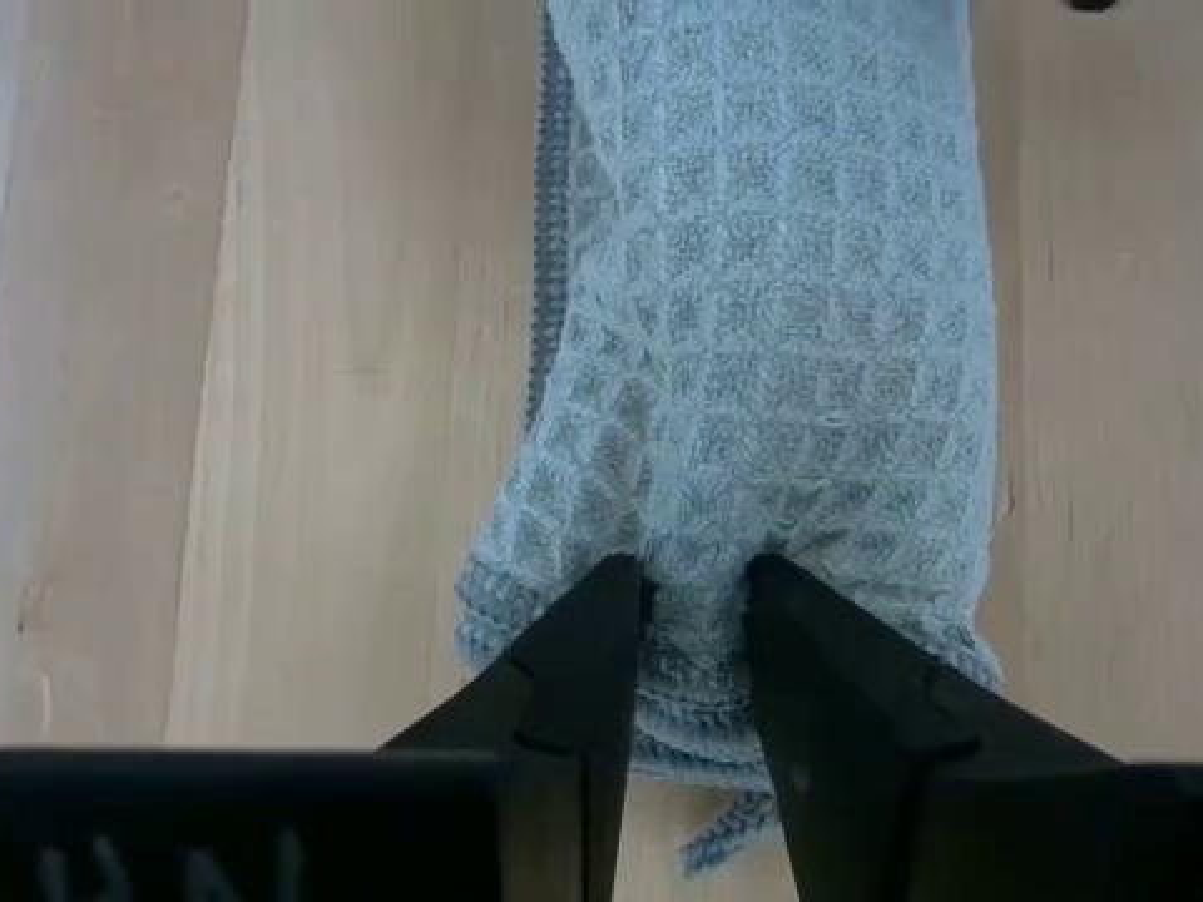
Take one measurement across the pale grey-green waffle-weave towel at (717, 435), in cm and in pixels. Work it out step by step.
Actual size ≈ 5.9 cm
Edges: (525, 435), (993, 435)
Size in the image = 993 − 525 = 468 px
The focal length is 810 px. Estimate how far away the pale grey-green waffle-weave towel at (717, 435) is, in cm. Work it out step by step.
Distance = focal length × actual size ÷ size in the image = 810 × 5.9 ÷ 468 = 10.2 cm
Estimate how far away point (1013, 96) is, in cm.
12.9
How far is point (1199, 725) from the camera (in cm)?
11.3
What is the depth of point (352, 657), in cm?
13.2
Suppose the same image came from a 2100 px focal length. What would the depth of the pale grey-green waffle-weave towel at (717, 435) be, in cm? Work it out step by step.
Distance = focal length × actual size ÷ size in the image = 2100 × 5.9 ÷ 468 = 26.5 cm
